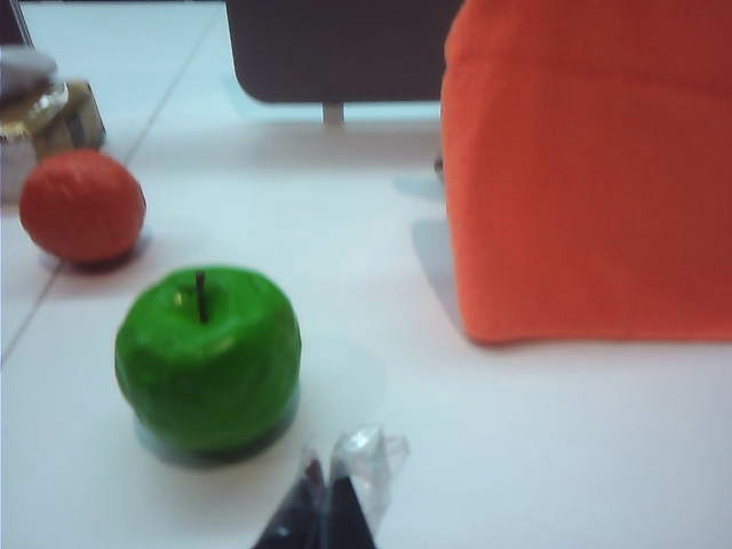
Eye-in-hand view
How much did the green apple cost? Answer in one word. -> Unknown
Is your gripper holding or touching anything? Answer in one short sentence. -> I don't appear to be holding any object, though there is some clear, shiny material at the tips of my gripper.
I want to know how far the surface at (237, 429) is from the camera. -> It's roughly 22.0 centimeters from the lens.
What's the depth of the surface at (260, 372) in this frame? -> 21.6 centimeters.
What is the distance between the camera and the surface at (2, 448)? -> Looks like 24.5 centimeters.
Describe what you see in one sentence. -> A green apple and a round red object sit on a white surface, with a large orange cloth on the right, a dark panel at the back and a partly visible box on the left.
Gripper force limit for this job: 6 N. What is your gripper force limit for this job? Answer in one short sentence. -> My gripper force limit is 6 N.
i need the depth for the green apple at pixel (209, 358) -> 20.4 centimeters.
